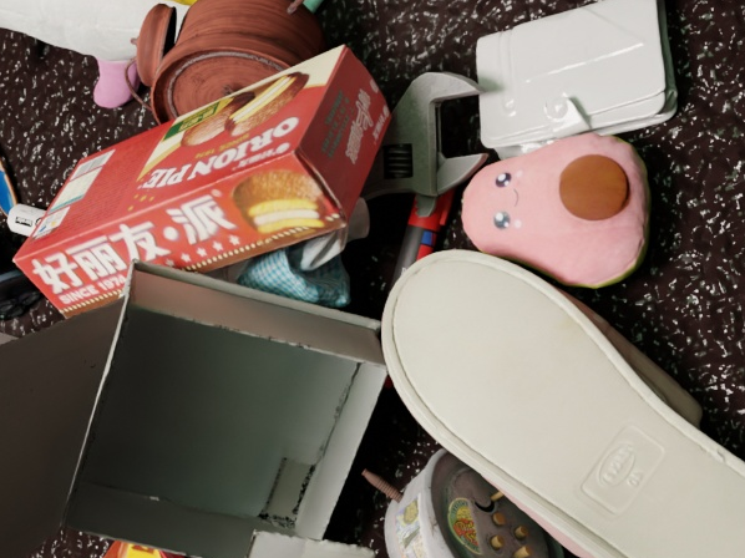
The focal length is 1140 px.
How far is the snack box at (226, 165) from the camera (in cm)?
72.3
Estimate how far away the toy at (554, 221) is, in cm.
65.5
